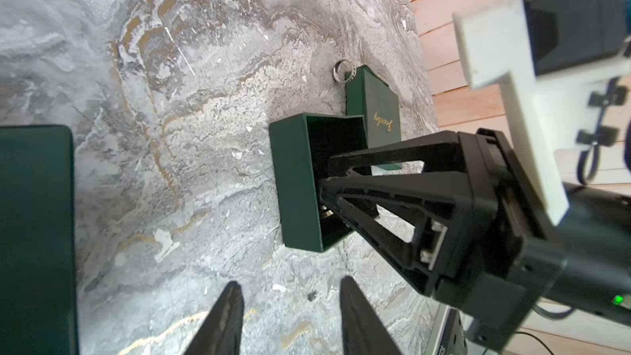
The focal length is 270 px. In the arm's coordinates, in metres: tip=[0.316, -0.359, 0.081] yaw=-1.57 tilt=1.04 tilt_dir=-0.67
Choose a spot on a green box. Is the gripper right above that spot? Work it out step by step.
Green box: pixel (370, 98)
Going straight down, the gripper lands at: (201, 268)
Gap right in the picture ≈ 0.155 m
Gap up in the picture ≈ 0.131 m
Picture right, in the arm's axes = (cos(yaw), sin(yaw)) = (cos(-1.57), sin(-1.57)) = (0.001, -1.000)
Picture up, in the arm's axes = (-sin(yaw), cos(yaw)) = (1.000, 0.001)
Move = gap right × picture right + gap up × picture up = 0.155 × (0.001, -1.000) + 0.131 × (1.000, 0.001) = (0.131, -0.155) m
Target = tip + move = (0.316, -0.359) + (0.131, -0.155) = (0.447, -0.514) m
Distance to move = √(0.131² + (-0.155)²) = 0.203 m
Lined up (within 0.02 m)? 0.203 ≥ 0.02, so no
